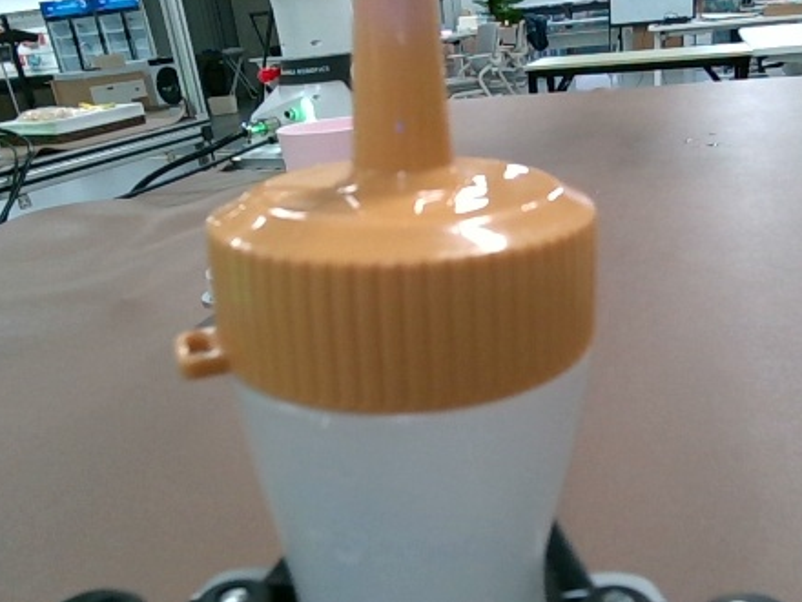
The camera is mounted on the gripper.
(1) Does the bottle at column 405, row 389 lie closer than 7 cm to the tips of the claw? Return a boolean.
Solution: false
